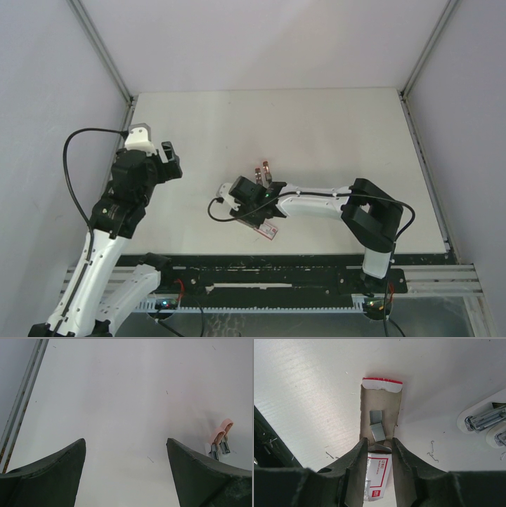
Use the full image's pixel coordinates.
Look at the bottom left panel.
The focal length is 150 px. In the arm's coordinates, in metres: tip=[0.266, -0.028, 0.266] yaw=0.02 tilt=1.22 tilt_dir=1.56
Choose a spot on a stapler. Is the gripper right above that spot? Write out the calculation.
Stapler: at (220, 439)
Where the gripper would land: (119, 463)
Error right in the picture ≈ 0.266 m
Error up in the picture ≈ 0.060 m
Picture right, in the arm's axes = (cos(yaw), sin(yaw)) = (cos(0.02), sin(0.02)) = (1.000, 0.020)
Picture up, in the arm's axes = (-sin(yaw), cos(yaw)) = (-0.020, 1.000)
Move = error right · picture right + error up · picture up = 0.266 · (1.000, 0.020) + 0.060 · (-0.020, 1.000) = (0.265, 0.065) m
New position = tip + move = (0.266, -0.028) + (0.265, 0.065) = (0.531, 0.037) m
Distance to move = √(0.265² + 0.065²) = 0.273 m
Lined up (within 0.02 m)? 0.273 ≥ 0.02, so no
